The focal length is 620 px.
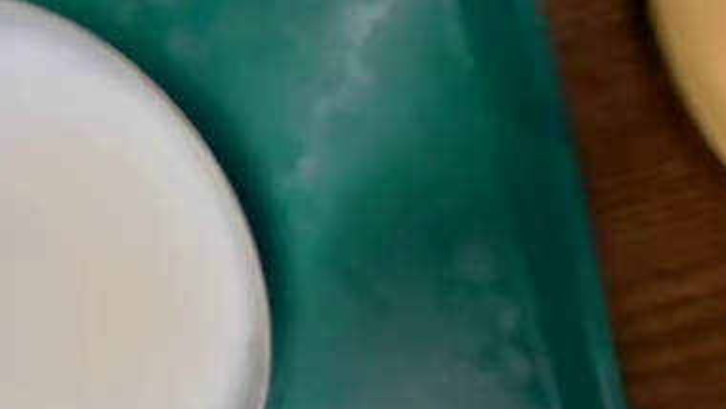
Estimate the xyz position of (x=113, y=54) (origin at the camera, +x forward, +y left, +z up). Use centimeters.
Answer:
(16.5, 6.8, 4.1)

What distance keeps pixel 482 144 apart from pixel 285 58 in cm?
5.8

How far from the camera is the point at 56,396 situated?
202 mm

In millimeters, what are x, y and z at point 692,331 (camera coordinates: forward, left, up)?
(174, -86, -34)

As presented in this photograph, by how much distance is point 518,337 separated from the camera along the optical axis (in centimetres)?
17.8

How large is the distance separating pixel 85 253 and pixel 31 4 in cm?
7.7

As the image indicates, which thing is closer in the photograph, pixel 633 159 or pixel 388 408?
pixel 633 159

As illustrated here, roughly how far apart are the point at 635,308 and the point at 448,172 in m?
0.062

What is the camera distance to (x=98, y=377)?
197 millimetres

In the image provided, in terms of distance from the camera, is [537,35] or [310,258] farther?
[310,258]

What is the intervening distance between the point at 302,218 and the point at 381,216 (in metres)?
0.023

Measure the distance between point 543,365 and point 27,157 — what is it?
6.55 inches

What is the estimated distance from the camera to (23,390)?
20.3 centimetres

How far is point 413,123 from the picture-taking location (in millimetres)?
170

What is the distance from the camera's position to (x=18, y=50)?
176 millimetres

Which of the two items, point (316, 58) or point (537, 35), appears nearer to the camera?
point (537, 35)

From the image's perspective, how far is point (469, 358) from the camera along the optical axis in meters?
0.182

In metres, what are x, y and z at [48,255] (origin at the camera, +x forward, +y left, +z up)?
(0.190, 0.102, -0.016)

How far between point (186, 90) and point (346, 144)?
0.161 ft

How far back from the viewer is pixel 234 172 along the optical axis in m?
0.179

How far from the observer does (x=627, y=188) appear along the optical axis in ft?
0.550
